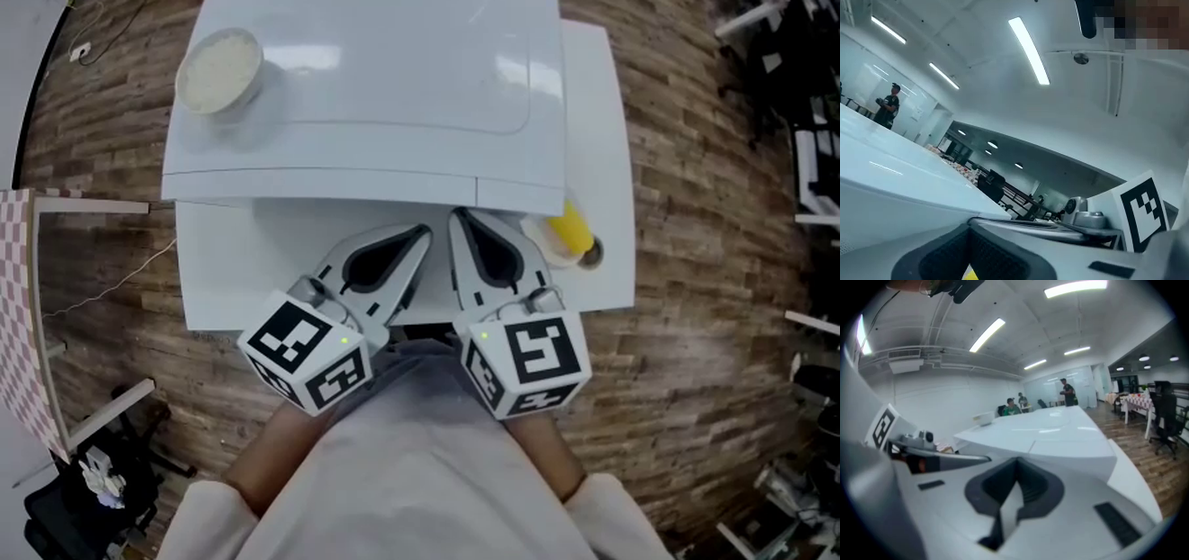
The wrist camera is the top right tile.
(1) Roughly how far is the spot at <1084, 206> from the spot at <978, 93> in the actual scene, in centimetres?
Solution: Just about 550.6 centimetres.
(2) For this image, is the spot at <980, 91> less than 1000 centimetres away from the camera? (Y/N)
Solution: Y
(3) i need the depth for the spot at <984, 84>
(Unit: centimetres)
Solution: The camera is 470.4 centimetres from the spot at <984, 84>.
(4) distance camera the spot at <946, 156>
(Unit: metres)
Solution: The spot at <946, 156> sits about 3.197 metres away.
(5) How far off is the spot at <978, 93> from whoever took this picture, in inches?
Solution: About 201.5 inches from the camera.
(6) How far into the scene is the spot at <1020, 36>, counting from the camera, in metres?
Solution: 1.751 metres, roughly.
